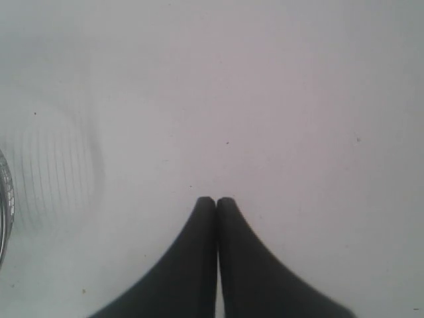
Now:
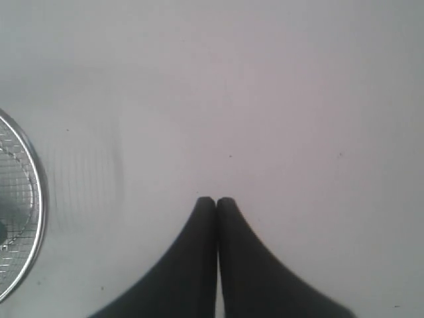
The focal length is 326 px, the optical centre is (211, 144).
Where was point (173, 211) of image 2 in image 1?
[161, 209]
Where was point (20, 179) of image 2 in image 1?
out of view
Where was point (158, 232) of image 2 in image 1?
[144, 232]
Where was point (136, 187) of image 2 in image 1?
[118, 180]
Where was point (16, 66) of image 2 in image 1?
out of view
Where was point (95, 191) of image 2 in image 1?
[70, 184]
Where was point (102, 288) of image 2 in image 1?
[82, 292]
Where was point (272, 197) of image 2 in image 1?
[276, 194]
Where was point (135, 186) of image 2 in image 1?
[117, 179]
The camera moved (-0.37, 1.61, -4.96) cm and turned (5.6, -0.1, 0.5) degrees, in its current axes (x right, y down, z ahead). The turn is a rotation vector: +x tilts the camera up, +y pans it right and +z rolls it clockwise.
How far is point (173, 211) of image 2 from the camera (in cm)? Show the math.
Same point in image 1: (161, 209)
Lens distortion: small
Without the rotation = (161, 209) rotated by (-5.6, 0.1, -0.5) degrees = (161, 243)
Shift in y = 243 - 211 = 32 px
Pixels from centre = 243 - 144 = 99 px
Depth = (focal length · move down - pixels from centre · move ahead) / shift = (326 · 1.61 - 99 · (-4.96)) / 32 = (524.86 - (-491.04)) / 32 = 1015.9 / 32 = 31.7 cm
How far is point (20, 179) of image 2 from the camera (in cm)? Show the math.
Same point in image 1: out of view, so can't triangulate
Depth by eye ≈ 32.8 cm
